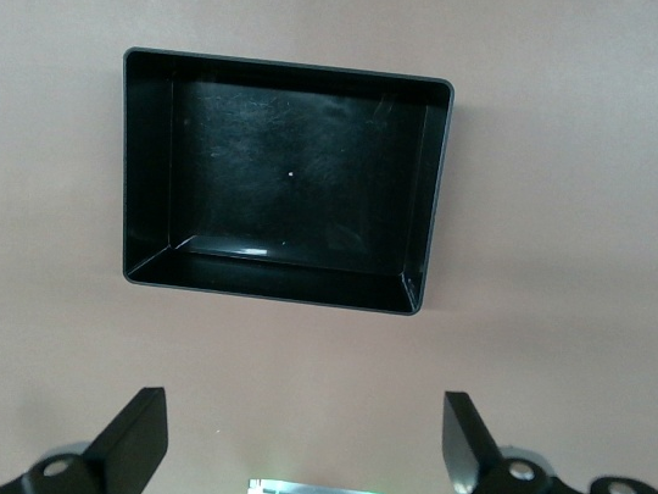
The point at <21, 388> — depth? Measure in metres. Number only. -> 0.671
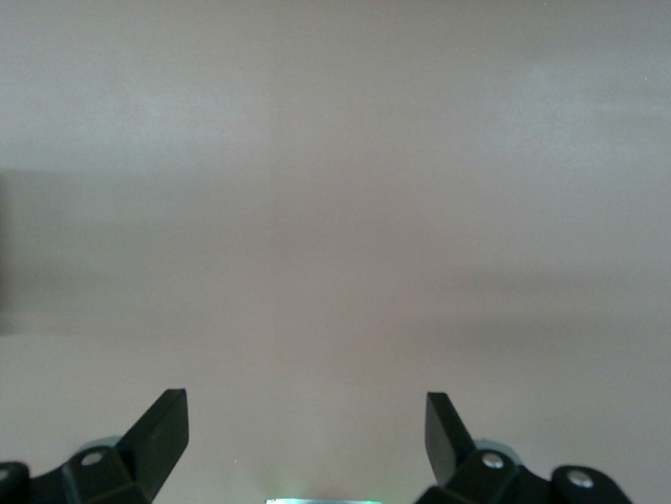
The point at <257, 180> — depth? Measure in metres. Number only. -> 0.580
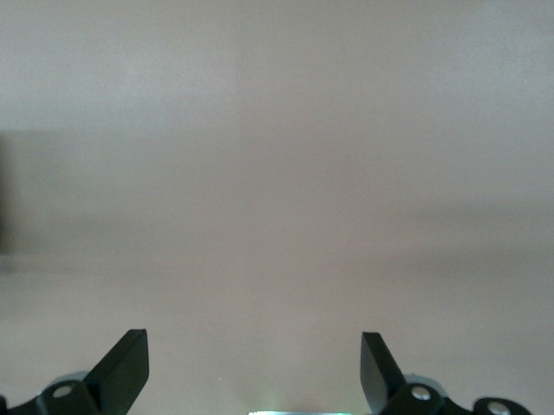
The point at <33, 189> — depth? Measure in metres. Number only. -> 0.622
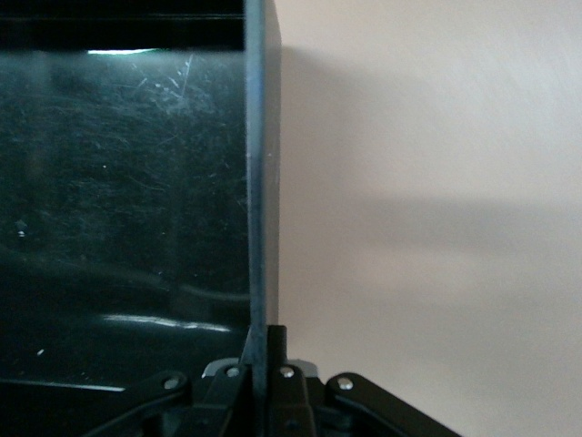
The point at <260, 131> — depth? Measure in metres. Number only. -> 0.093
